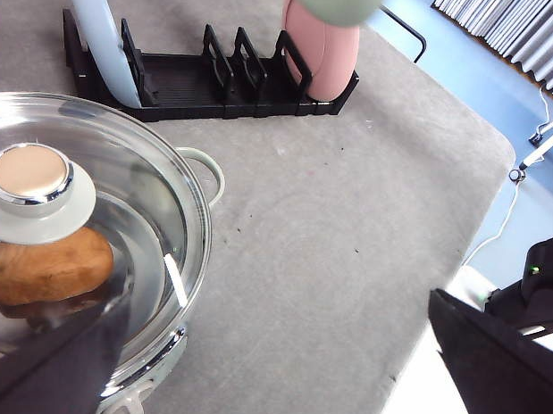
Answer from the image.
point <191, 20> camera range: 729 millimetres
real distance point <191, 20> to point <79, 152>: 453 millimetres
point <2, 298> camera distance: 316 millimetres
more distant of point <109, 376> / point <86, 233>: point <86, 233>
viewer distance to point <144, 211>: 418 millimetres
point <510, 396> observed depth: 81 millimetres
